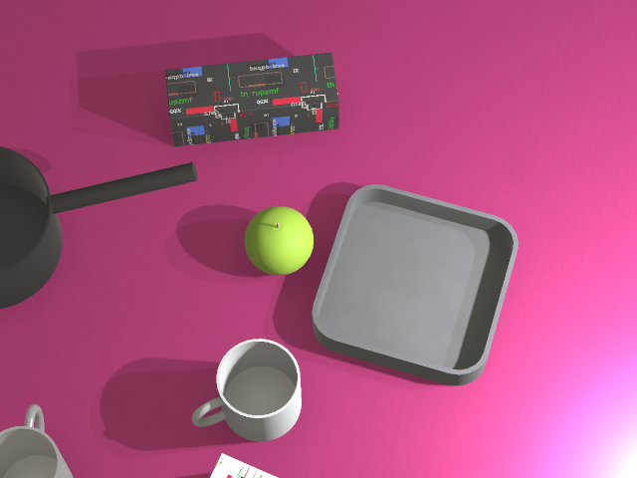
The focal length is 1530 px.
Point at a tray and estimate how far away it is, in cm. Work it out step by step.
Position in the image: (415, 285)
Opposite edges: (329, 259), (501, 308)
Size in the image = sqrt((501 - 329)**2 + (308 - 259)**2) = 179 px
Real size ~ 20.4 cm
Depth = focal length * real size / size in the image = 1530 * 20.4 / 179 = 174.4 cm
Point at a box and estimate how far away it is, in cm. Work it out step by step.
Position in the image: (253, 99)
Opposite edges: (169, 108), (336, 90)
Size in the image = sqrt((336 - 169)**2 + (108 - 90)**2) = 168 px
Real size ~ 19.9 cm
Depth = focal length * real size / size in the image = 1530 * 19.9 / 168 = 181.2 cm
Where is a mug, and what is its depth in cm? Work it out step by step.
Position in the image: (256, 391)
Opposite edges: (240, 435), (266, 340)
Size in the image = sqrt((266 - 240)**2 + (435 - 340)**2) = 98 px
Real size ~ 11.1 cm
Depth = focal length * real size / size in the image = 1530 * 11.1 / 98 = 173.3 cm
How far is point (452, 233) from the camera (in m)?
1.813
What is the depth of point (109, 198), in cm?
172.9
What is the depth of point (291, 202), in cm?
183.5
